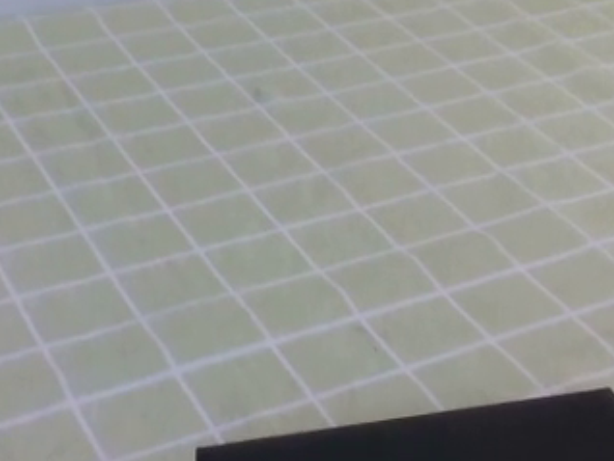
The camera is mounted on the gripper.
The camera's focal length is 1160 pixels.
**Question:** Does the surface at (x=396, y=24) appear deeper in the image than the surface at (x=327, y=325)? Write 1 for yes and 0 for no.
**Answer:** 1

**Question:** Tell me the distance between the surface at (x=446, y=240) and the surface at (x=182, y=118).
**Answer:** Roughly 184 mm.

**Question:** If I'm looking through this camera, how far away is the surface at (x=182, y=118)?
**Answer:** That's 695 mm.

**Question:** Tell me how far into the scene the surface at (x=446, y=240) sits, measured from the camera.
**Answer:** I'd say 612 mm.

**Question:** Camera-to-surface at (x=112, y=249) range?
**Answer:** 585 mm or so.

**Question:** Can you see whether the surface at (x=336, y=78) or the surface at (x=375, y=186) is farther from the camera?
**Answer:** The farther one is the surface at (x=336, y=78).

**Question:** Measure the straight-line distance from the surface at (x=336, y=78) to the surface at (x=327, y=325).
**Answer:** Roughly 248 mm.

